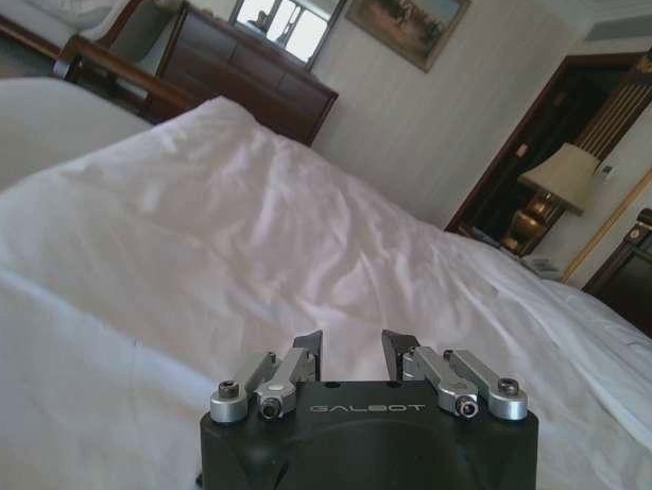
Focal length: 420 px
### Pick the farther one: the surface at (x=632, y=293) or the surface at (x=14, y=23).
the surface at (x=14, y=23)

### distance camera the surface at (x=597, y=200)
2.48 metres

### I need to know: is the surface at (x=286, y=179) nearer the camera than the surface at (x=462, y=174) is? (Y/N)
Y

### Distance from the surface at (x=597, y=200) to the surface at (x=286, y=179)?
2.27 metres

